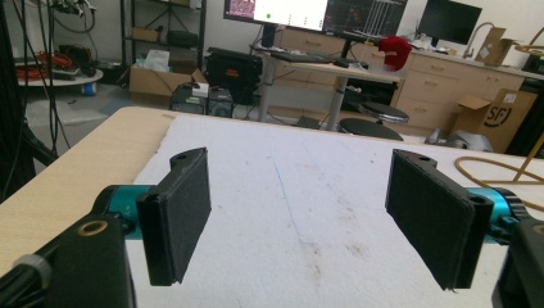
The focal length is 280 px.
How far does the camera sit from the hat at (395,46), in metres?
The depth is 1.640 m.

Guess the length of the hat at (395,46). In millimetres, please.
I make the hat at (395,46) about 204 mm.

